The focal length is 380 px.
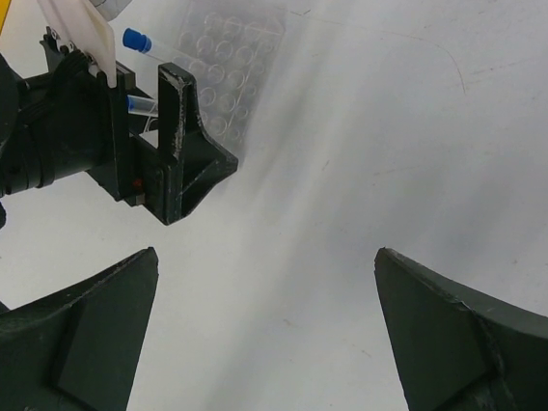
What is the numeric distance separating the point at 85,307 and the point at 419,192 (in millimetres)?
238

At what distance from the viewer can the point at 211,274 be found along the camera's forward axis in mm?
327

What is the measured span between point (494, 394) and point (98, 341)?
0.092 metres

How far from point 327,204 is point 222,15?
0.194 meters

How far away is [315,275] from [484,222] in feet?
0.411

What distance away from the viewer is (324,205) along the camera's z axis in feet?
0.967

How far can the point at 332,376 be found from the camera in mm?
286

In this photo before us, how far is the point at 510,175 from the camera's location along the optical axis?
252mm

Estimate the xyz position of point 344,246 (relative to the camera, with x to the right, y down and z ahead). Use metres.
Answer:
(0.054, 0.031, 0.288)

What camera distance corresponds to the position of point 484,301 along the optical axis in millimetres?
90

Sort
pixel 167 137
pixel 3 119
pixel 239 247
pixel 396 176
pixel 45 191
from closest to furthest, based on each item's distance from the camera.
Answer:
1. pixel 3 119
2. pixel 167 137
3. pixel 396 176
4. pixel 239 247
5. pixel 45 191

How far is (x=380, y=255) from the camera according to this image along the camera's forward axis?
146mm

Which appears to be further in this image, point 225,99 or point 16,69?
point 16,69

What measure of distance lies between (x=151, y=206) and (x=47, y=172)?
0.218ft

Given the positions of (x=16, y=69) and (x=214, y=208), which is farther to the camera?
(x=16, y=69)

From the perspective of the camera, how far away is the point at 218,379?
31.9 centimetres

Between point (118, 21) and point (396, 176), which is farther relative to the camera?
point (118, 21)

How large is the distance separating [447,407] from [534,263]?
20.1 centimetres

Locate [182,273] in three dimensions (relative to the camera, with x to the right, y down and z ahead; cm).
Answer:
(-8.2, 6.1, 33.7)

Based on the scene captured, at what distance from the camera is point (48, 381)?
0.075 m

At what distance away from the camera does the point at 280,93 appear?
313 millimetres

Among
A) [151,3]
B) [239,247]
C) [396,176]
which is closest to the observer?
[396,176]

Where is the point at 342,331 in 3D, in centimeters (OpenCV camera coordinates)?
(5.2, 9.6, 28.5)
